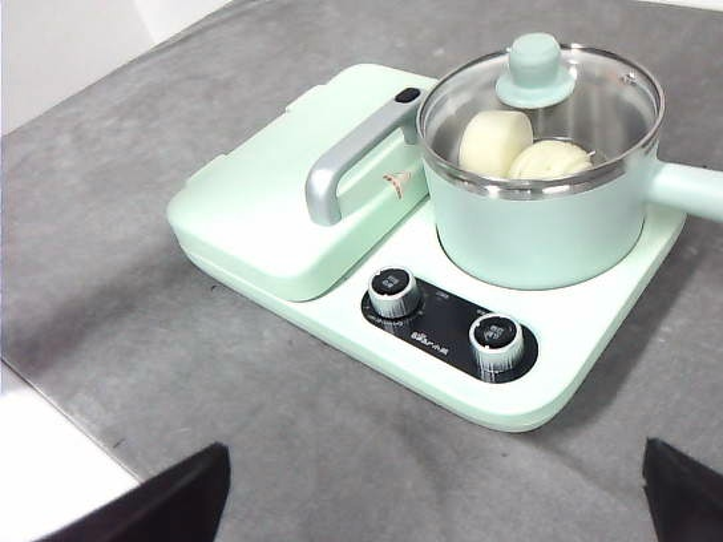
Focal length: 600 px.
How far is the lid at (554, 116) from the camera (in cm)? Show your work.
Actual size ≈ 15.4 cm
Endpoints: (419, 116), (662, 116)
Size in the image = 662 − 419 = 243 px
Distance = focal length × actual size / size in the image = 600 × 15.4 / 243 = 38.0 cm
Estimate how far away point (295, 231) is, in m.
0.437
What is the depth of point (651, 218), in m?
0.434
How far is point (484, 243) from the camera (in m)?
0.392
